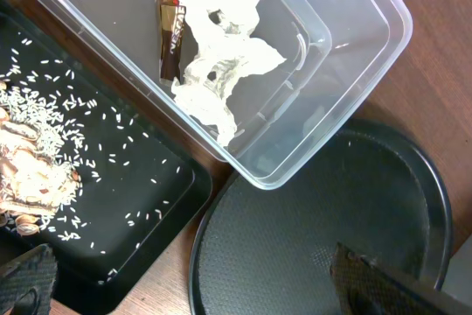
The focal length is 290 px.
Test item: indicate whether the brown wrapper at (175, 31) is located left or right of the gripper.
Left
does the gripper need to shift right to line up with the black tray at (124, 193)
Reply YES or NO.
NO
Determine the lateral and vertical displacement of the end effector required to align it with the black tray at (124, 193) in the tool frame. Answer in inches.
Left: 3.0 in, then down: 3.7 in
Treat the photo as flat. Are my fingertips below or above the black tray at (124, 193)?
Below
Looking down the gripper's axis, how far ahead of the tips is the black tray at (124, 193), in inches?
About 7.3 in
